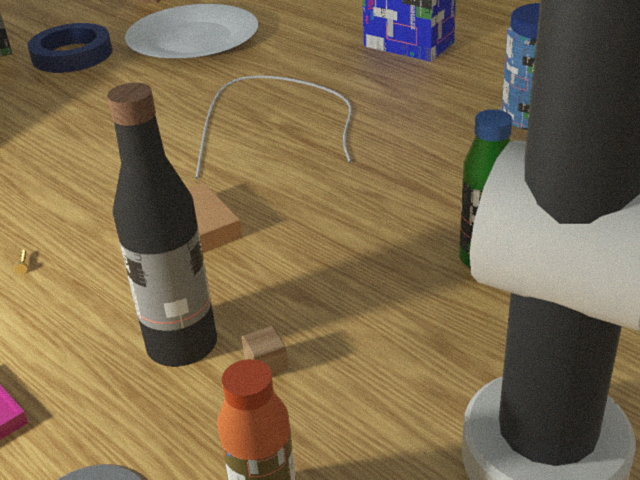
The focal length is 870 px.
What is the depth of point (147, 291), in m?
0.658
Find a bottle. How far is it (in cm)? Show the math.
Position in the image: (159, 237)
Endpoints: (117, 233), (195, 215)
Size in pixels = sqrt((195 - 117)^2 + (233 - 215)^2) = 80 px
Actual size: about 5.8 cm
Distance = focal length * actual size / size in pixels = 870 * 5.8 / 80 = 63.1 cm
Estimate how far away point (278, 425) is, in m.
0.530
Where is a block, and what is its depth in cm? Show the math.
Position in the image: (266, 349)
Endpoints: (258, 331), (272, 374)
Size in pixels = sqrt((272 - 258)^2 + (374 - 331)^2) = 45 px
Actual size: about 3.5 cm
Distance = focal length * actual size / size in pixels = 870 * 3.5 / 45 = 67.7 cm
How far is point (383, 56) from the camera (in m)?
1.146
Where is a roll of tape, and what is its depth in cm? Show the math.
Position in the image: (72, 57)
Endpoints: (30, 55), (110, 39)
Size in pixels = sqrt((110 - 30)^2 + (55 - 39)^2) = 82 px
Actual size: about 10.7 cm
Distance = focal length * actual size / size in pixels = 870 * 10.7 / 82 = 113.5 cm
